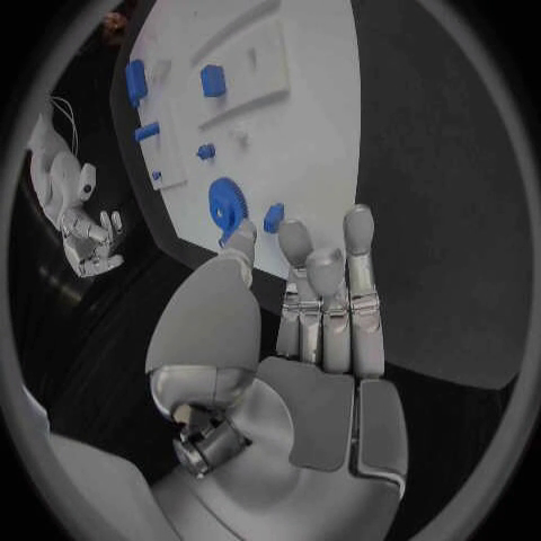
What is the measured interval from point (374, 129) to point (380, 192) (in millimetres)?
35

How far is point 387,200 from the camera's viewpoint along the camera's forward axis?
0.085 m

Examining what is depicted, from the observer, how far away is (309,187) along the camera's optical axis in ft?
0.351

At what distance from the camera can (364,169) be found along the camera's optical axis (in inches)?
3.33

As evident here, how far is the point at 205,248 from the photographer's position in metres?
0.240

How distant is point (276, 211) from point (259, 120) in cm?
6.1

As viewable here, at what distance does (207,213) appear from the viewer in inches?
7.10

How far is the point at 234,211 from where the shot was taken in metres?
0.147

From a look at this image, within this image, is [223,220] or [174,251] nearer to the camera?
[223,220]

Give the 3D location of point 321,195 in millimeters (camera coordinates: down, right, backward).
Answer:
(-45, 37, -105)

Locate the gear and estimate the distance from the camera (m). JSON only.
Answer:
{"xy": [227, 203], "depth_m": 0.145}

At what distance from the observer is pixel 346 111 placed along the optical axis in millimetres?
68

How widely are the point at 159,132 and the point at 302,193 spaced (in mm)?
214

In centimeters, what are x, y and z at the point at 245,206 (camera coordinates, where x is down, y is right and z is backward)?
(-5.1, -2.7, -14.4)

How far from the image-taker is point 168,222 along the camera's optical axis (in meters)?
0.281

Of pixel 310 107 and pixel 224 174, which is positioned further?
pixel 224 174

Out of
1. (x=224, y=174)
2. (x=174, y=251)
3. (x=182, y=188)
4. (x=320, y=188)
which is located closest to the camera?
(x=320, y=188)

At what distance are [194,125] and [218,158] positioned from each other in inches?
1.71
